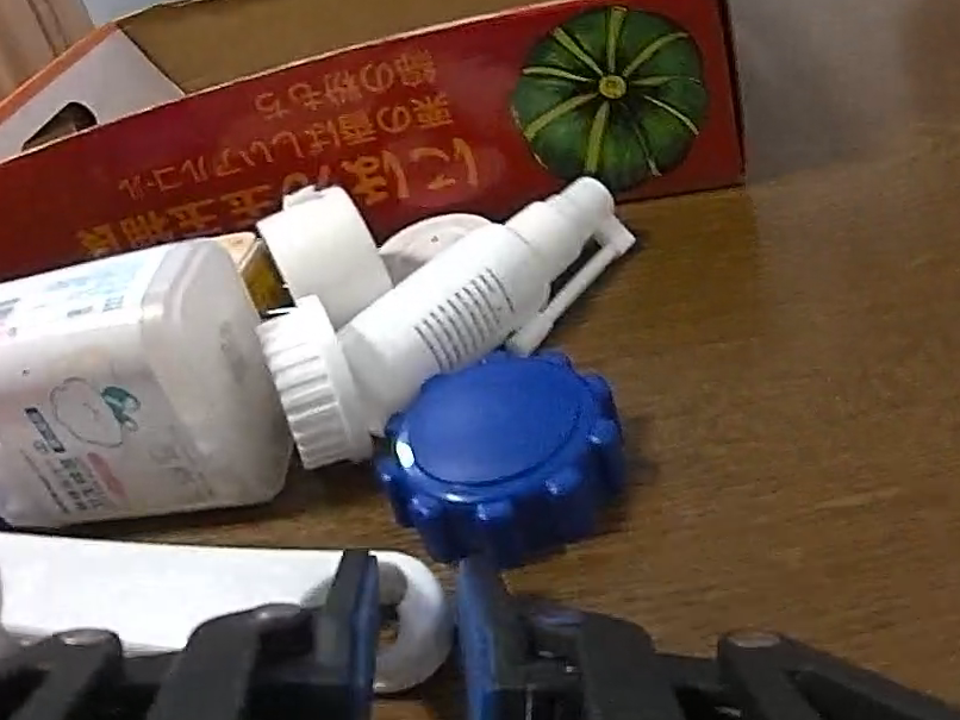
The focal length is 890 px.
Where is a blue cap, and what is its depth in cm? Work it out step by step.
Location: (504, 462)
Endpoints: (393, 505), (616, 416)
Size in pixels = √((616 − 393)² + (505 − 416)²) = 240 px
True size ≈ 4.9 cm
Distance = focal length × true size / size in pixels = 890 × 4.9 / 240 = 18.2 cm
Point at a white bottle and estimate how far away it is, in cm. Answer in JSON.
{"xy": [484, 295], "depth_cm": 21.3}
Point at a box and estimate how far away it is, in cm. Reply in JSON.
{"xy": [477, 58], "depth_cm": 24.3}
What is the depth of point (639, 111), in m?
0.246
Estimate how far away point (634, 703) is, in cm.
7.7
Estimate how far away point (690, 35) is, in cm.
22.8
